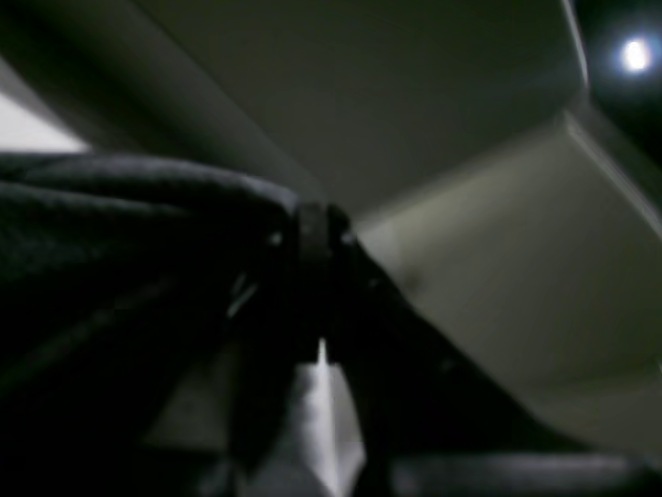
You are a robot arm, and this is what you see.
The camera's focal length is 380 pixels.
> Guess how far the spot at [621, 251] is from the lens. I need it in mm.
515
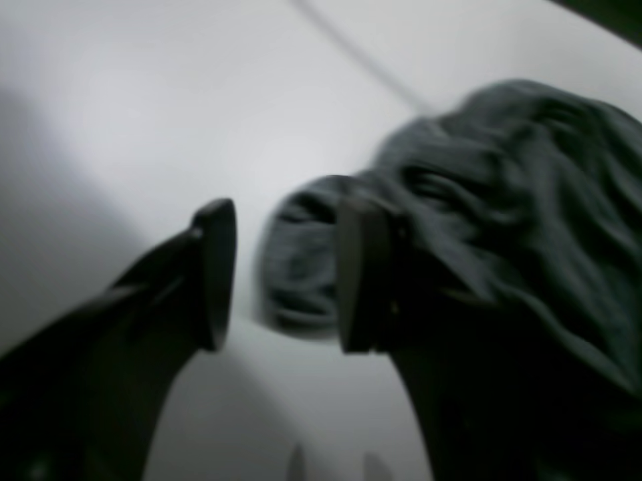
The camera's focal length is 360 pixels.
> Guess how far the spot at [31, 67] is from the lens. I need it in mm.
233
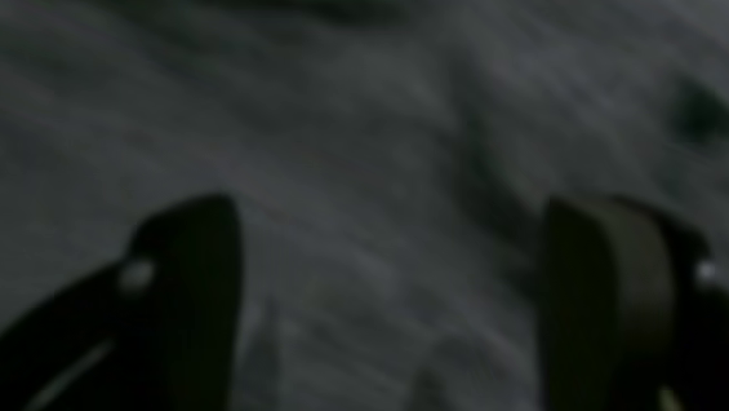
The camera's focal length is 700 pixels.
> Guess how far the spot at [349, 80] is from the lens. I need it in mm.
144
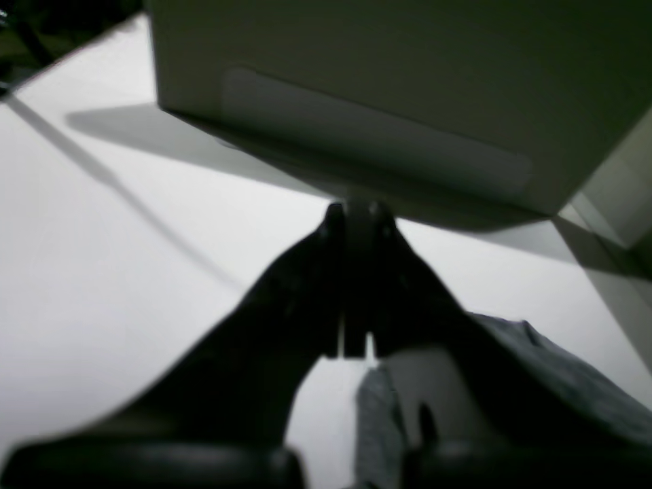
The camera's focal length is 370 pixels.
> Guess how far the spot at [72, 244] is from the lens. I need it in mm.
395
